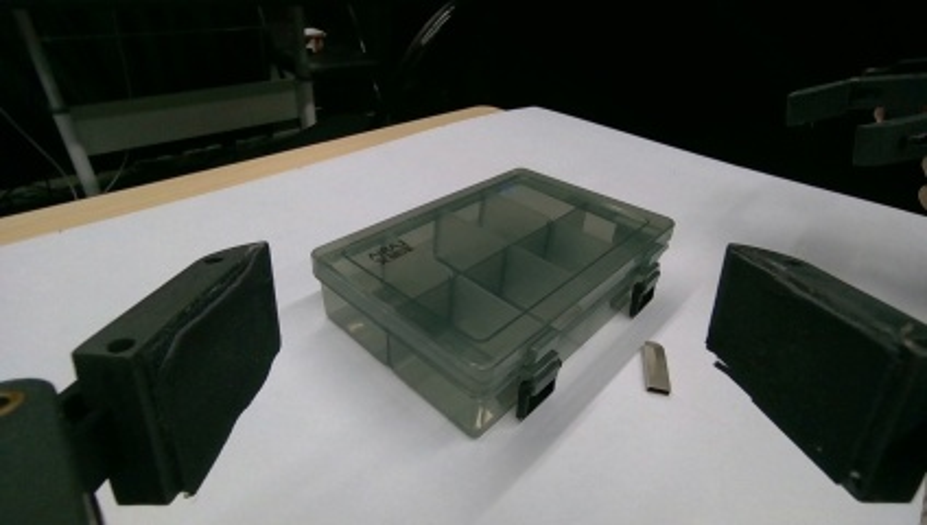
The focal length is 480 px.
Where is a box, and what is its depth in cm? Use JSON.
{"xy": [433, 313], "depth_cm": 23.6}
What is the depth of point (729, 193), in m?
0.496
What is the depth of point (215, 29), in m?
1.786
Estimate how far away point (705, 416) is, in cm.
24.8
